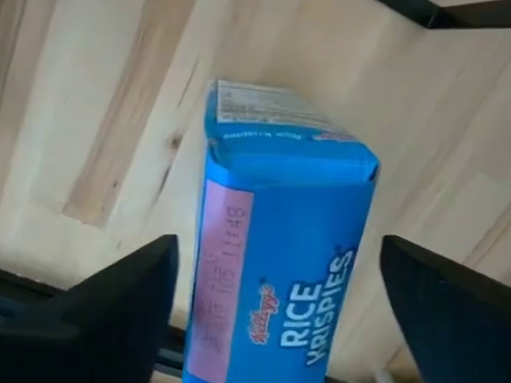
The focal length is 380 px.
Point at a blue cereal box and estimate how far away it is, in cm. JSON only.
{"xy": [290, 174], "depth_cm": 7.8}
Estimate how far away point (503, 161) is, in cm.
21.7
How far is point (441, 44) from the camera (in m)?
0.191
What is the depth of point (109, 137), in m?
0.199
